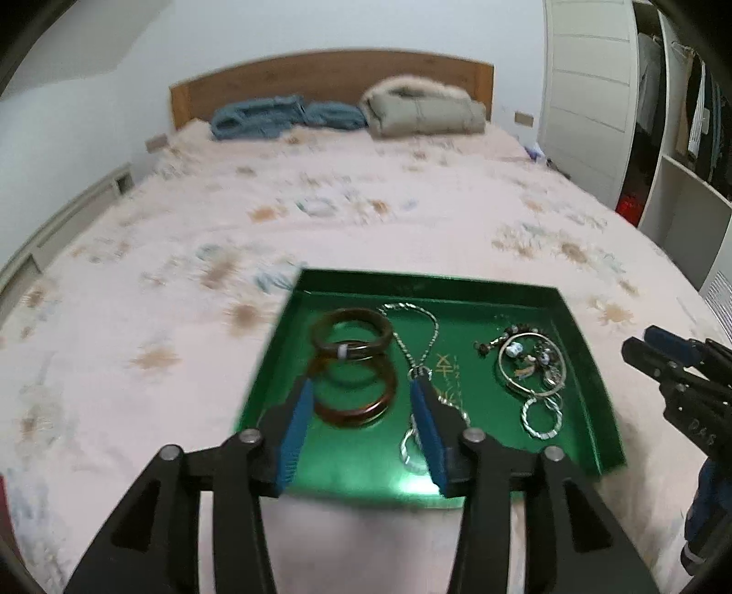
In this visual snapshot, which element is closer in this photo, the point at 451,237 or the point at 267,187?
the point at 451,237

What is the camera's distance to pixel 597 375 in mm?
185

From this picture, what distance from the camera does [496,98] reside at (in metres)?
1.243

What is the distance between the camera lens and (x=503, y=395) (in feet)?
0.702

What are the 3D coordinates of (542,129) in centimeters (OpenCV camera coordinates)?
(124.9, -123.6, 135.7)

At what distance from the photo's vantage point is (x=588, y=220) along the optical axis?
1.652ft

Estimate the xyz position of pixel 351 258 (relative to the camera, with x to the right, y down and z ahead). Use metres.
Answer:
(-0.015, -0.064, 0.363)

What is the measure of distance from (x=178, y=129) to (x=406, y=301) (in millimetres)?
1712

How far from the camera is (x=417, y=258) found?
1.183ft

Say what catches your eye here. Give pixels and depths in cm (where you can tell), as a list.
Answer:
- silver ring [533, 366]
- silver chain [436, 332]
- bed [183, 274]: 35.5 cm
- twisted hoop [542, 418]
- green tray [590, 361]: 19.9 cm

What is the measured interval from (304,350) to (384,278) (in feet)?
0.361

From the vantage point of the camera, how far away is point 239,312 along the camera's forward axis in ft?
0.959

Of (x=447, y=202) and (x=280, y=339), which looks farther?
(x=447, y=202)

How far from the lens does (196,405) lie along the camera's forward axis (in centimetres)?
20.8

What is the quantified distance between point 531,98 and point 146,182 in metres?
2.219

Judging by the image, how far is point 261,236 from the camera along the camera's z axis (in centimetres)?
42.1

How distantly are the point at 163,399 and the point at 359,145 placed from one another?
1002mm

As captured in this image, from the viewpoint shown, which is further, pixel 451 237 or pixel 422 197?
pixel 422 197
